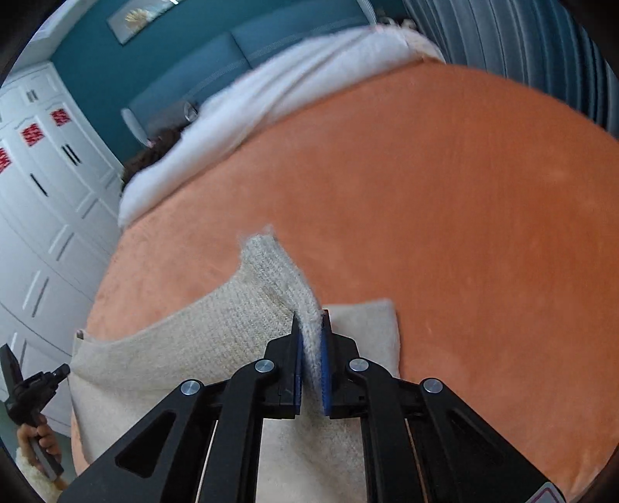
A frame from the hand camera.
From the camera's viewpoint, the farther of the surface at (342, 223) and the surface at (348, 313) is the surface at (342, 223).
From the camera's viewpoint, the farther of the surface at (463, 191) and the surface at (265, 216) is the surface at (265, 216).
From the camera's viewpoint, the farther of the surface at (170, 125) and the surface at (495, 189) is the surface at (170, 125).
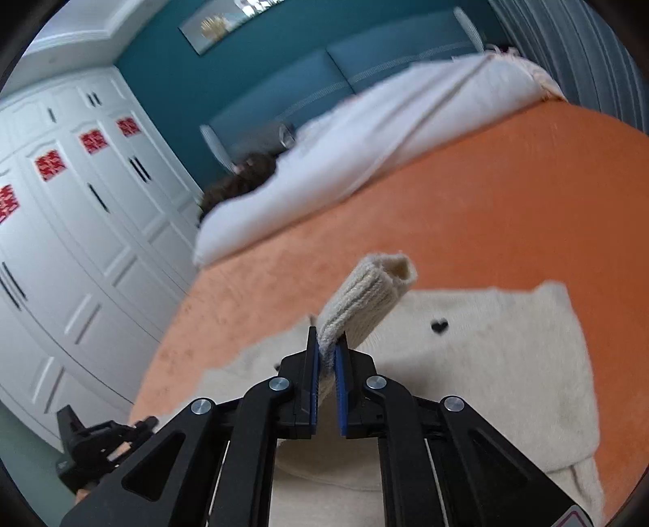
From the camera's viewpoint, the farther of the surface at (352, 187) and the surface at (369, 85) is the surface at (369, 85).
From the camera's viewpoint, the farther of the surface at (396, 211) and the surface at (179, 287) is the surface at (179, 287).
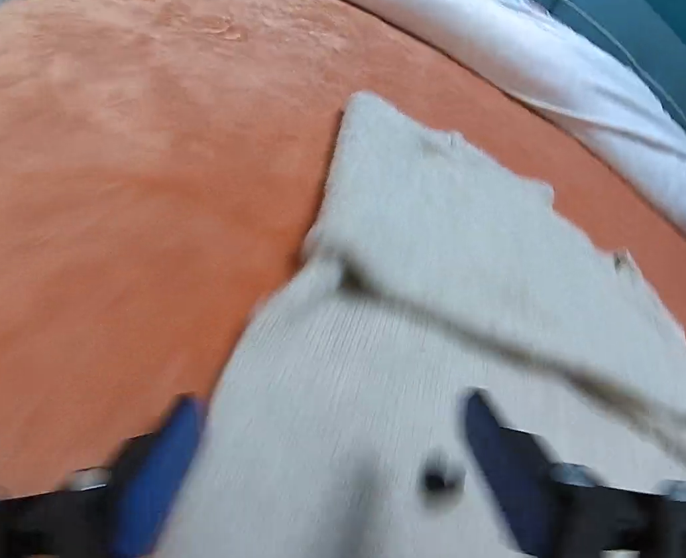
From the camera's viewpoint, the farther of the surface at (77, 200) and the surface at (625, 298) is the surface at (625, 298).
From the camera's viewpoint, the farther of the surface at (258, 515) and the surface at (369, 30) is the surface at (369, 30).
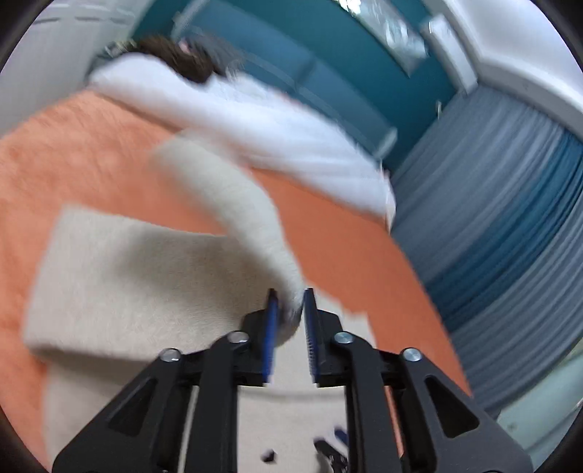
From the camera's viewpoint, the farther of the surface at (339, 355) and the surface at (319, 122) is the surface at (319, 122).
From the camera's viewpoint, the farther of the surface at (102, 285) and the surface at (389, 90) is the surface at (389, 90).
